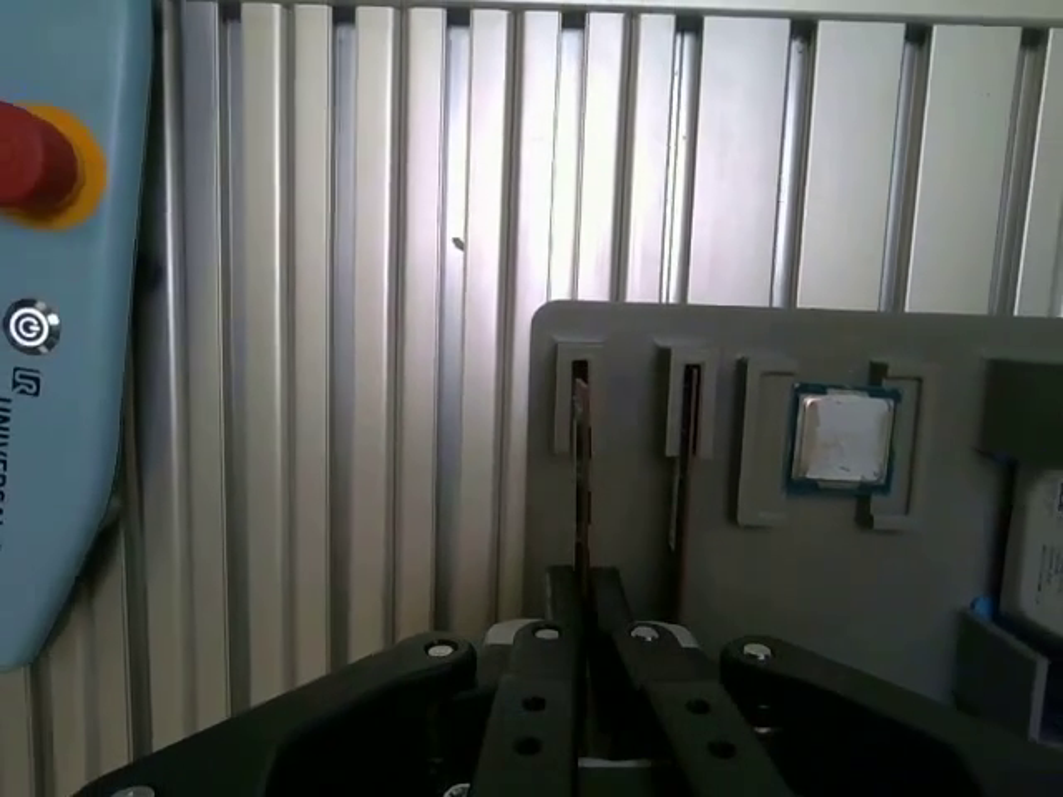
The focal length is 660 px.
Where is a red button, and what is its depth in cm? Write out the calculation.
Pixel: (30, 161)
Opposite edges: (40, 118), (40, 213)
Size in the image = 213 − 118 = 95 px
Real size ≈ 2.6 cm
Depth = focal length × real size ÷ size in the image = 660 × 2.6 ÷ 95 = 18.1 cm
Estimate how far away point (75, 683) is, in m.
0.25
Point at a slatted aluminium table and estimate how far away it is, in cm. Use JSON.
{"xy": [333, 332], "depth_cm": 23.5}
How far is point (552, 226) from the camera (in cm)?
22.9
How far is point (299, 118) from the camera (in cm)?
22.6
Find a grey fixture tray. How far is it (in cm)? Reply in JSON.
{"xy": [864, 581], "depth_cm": 23.3}
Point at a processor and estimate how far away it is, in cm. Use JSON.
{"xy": [844, 440], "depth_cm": 21.7}
